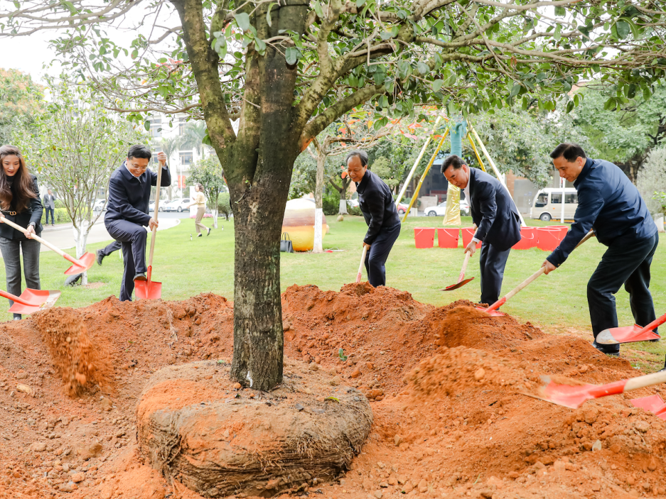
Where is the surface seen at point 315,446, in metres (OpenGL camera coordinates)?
(-0.09, -0.96, -2.42)

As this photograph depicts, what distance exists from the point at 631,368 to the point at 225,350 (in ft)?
10.3

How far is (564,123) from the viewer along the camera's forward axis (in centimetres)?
2382

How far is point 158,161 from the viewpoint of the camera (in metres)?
5.74

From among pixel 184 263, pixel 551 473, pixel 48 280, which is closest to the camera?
pixel 551 473

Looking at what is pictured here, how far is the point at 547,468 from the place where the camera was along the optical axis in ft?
7.32

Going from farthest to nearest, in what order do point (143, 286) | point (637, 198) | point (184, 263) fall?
point (184, 263) > point (143, 286) > point (637, 198)

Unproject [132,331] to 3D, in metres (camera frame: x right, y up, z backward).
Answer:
(-1.80, -0.73, -4.51)

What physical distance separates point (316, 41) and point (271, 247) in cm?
116

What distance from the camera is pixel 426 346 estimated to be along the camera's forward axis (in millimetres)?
4075

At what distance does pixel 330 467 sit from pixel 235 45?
10.7ft

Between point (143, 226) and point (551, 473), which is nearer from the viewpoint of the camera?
point (551, 473)

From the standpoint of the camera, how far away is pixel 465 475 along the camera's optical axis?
237cm

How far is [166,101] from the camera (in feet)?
13.3

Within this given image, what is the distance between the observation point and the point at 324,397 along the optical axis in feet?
9.33

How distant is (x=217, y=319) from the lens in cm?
473

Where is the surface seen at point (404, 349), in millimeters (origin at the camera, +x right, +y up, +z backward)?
(592, -834, -4126)

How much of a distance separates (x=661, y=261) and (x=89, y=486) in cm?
1175

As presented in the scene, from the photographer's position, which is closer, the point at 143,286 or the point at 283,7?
the point at 283,7

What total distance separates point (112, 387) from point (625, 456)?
3.44 meters

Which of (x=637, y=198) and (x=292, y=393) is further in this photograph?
(x=637, y=198)

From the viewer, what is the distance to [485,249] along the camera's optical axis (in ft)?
18.1

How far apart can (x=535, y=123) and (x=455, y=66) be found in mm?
21305
